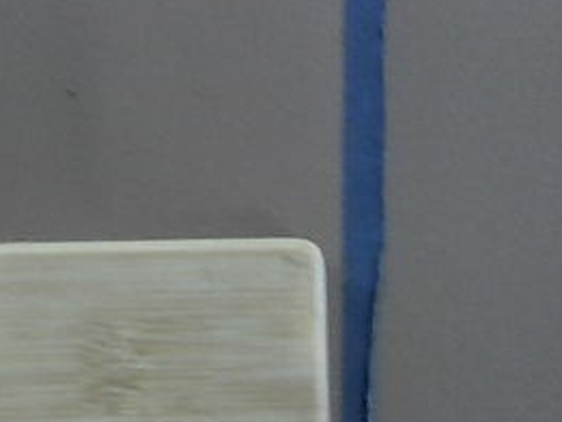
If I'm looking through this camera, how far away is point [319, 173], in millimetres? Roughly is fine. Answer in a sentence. I'd estimate 227 mm.
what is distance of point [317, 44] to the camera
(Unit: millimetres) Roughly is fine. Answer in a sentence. The depth is 229 mm.
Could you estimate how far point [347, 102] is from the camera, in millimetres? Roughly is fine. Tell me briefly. Somewhere near 229 mm.
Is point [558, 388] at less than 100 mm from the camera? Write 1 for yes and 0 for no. 0
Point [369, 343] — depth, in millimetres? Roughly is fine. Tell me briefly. Estimated at 226 mm.
